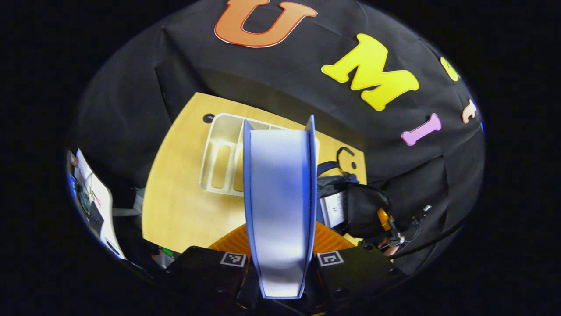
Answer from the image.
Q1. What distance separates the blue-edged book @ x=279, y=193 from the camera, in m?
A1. 0.086 m

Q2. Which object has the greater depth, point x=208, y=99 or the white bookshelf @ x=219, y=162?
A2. Point x=208, y=99

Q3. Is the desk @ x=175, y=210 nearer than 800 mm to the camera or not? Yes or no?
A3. Yes

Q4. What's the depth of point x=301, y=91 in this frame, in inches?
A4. 19.0 in

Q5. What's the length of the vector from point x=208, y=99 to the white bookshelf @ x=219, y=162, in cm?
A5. 36.8 cm

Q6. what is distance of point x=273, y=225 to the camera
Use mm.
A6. 83 mm

